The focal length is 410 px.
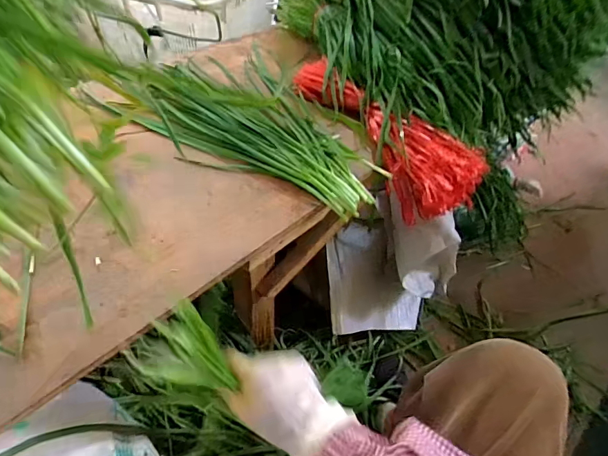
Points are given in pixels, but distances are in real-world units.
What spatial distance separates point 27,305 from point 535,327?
940 mm

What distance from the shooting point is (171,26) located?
3.834 ft

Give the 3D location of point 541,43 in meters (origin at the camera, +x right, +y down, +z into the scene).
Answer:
(0.349, -0.271, 0.608)

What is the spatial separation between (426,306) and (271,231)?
0.576 metres

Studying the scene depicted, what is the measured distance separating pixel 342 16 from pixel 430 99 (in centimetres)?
23.6

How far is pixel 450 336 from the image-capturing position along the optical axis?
891 mm

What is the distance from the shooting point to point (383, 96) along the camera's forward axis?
60.9 cm

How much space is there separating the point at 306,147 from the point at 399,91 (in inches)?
6.50

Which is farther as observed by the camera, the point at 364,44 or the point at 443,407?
the point at 364,44

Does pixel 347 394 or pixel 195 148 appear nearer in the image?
pixel 195 148

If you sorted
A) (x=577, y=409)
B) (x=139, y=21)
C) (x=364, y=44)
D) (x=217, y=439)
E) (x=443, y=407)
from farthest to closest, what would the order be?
(x=139, y=21), (x=577, y=409), (x=364, y=44), (x=217, y=439), (x=443, y=407)

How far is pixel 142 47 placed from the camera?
1.219 meters

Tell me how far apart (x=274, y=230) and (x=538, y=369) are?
12.30 inches

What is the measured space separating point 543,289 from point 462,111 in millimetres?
580

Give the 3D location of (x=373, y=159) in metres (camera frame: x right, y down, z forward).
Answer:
(0.098, -0.096, 0.584)

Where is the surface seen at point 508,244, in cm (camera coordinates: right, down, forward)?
(47.6, 3.9, 96.4)

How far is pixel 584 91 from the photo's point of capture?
74.7cm

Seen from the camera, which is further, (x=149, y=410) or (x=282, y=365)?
(x=149, y=410)

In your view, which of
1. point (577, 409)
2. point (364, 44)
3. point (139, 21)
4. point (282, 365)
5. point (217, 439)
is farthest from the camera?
point (139, 21)

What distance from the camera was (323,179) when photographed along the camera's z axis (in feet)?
1.746

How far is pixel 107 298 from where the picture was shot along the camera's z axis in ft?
1.389

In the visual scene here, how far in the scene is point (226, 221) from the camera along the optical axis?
0.505 m

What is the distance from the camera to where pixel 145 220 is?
49.2 centimetres
